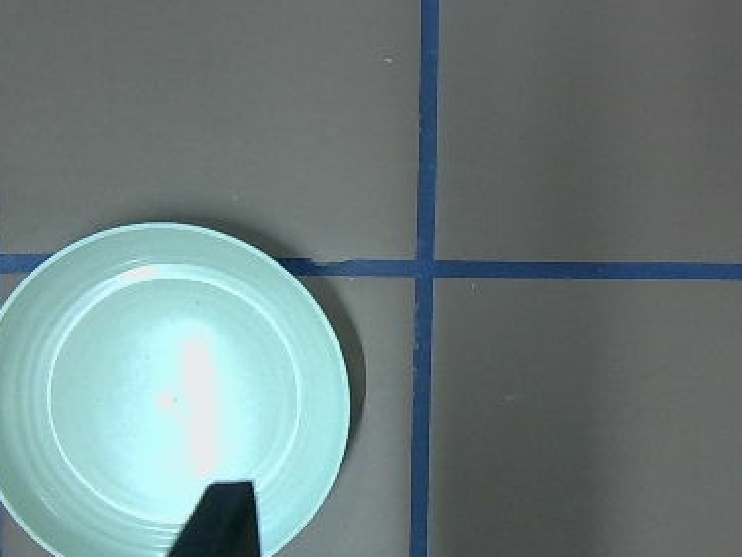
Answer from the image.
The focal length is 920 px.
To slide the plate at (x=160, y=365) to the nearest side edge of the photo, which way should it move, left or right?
left
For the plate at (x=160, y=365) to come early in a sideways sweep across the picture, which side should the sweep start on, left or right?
left
